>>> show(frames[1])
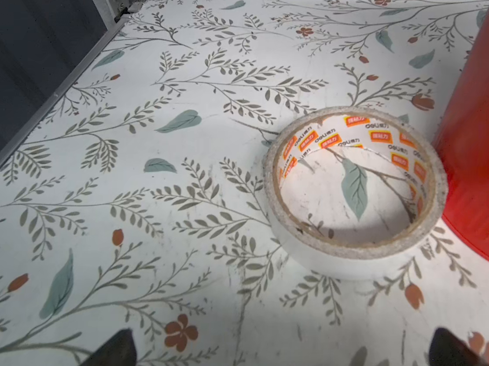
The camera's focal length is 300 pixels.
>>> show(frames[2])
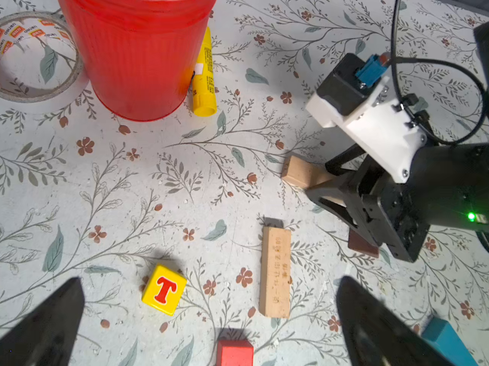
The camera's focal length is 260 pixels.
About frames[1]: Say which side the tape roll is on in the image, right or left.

Right.

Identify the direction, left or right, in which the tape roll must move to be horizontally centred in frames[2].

Right.

